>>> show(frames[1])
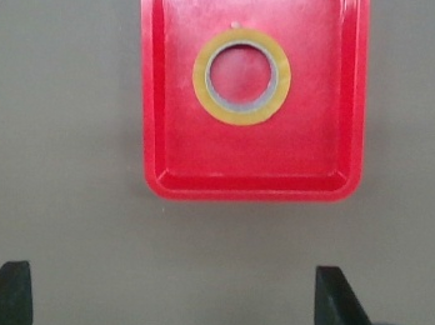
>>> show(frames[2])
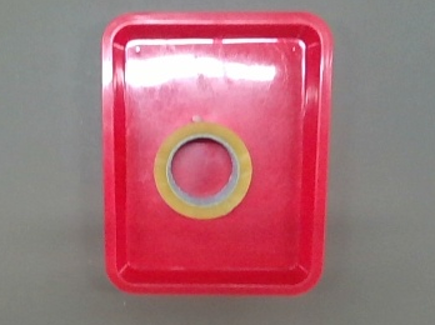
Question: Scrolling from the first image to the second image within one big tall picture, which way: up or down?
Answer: Up.

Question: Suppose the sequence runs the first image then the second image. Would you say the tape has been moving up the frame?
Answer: No.

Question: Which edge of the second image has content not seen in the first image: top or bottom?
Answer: Top.

